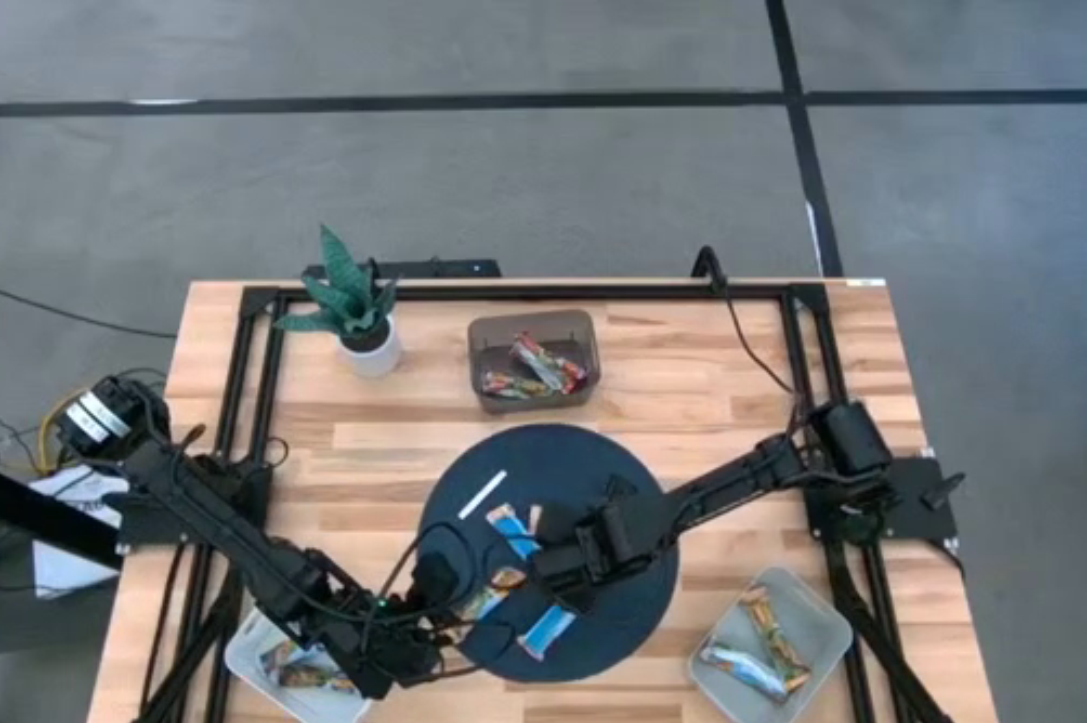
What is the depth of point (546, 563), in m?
0.770
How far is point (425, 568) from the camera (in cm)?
81.1
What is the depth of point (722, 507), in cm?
69.0
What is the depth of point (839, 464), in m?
0.685
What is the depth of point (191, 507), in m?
0.655
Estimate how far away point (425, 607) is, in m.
0.808
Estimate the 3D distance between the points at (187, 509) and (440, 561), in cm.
28.5
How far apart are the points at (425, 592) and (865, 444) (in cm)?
49.8
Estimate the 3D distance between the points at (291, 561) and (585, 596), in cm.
38.5
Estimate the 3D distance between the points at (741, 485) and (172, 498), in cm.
54.7
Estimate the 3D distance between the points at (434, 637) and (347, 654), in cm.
10.8
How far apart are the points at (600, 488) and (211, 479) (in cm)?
50.3
